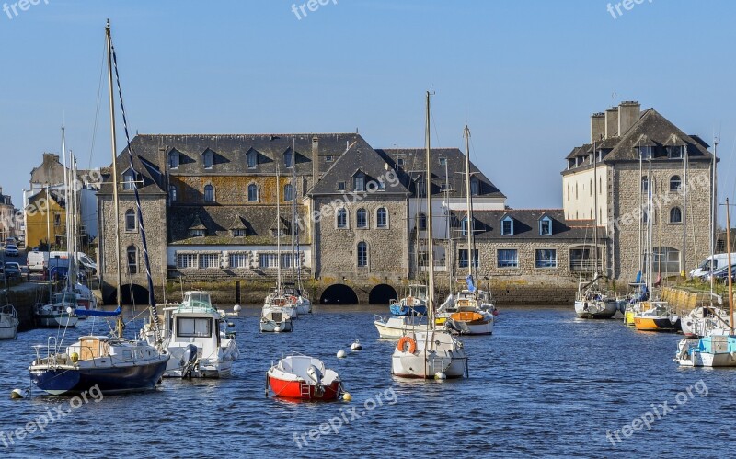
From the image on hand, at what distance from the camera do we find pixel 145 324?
154 ft

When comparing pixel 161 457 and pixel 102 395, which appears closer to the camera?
pixel 161 457

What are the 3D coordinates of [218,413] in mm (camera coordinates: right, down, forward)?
(-4188, 5154, 36344)

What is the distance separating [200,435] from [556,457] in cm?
912

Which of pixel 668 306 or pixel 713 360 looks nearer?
pixel 713 360

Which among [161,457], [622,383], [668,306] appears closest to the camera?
[161,457]

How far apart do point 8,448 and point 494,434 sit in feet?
40.0

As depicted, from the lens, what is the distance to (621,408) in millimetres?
38062

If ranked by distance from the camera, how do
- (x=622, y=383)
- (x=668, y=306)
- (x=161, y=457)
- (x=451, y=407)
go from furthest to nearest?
(x=668, y=306) > (x=622, y=383) > (x=451, y=407) > (x=161, y=457)

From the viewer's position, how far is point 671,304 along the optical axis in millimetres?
74750

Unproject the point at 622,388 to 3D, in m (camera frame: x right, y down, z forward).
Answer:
(8.39, 5.25, 42.78)

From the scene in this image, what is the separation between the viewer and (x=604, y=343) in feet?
198

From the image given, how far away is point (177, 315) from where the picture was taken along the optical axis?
1710 inches

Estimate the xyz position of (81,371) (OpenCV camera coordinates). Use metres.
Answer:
(-8.21, 4.06, 37.16)

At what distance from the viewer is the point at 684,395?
133 ft

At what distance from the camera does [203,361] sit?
142ft

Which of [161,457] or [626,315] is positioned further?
[626,315]

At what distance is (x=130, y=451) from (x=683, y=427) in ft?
48.0

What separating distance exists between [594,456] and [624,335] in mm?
35594

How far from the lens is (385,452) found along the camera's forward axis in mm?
31188

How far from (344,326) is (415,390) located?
101ft

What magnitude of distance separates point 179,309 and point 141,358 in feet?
17.1

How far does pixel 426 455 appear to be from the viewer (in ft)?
101
